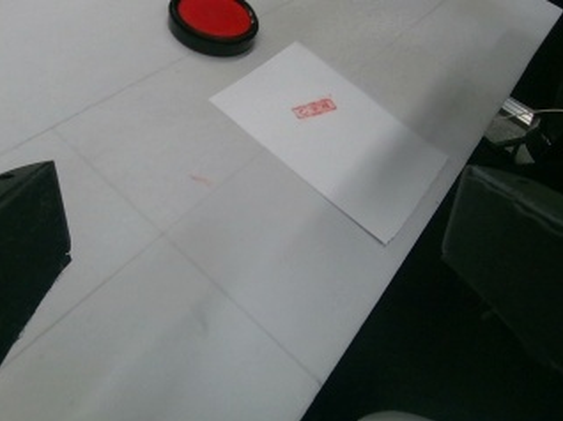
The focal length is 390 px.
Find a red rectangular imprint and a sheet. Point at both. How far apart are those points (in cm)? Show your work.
Red rectangular imprint: pixel (314, 108), depth ≈ 27.7 cm
Sheet: pixel (328, 137), depth ≈ 26.6 cm
Offset in the image plane ≈ 2.4 cm
Depth offset = 27.7 - 26.6 = 1.1 cm
Distance = √(offset in the image plane² + depth offset²) = √(2.4² + 1.1²) = 2.6 cm
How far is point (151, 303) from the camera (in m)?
0.18
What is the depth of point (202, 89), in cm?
26.3
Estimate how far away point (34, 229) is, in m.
0.07
